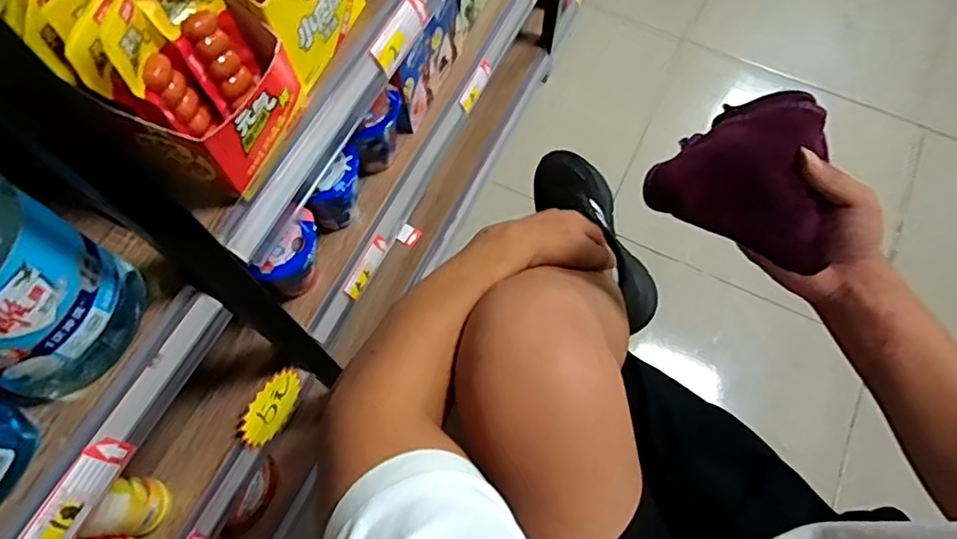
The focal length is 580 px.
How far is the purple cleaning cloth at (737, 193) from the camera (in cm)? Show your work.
Endpoints: (644, 202), (828, 202)
True size ≈ 13.7 cm
Apparent size = 828 - 644 = 184 px
Depth = focal length · true size / apparent size = 580 · 13.7 / 184 = 43.2 cm
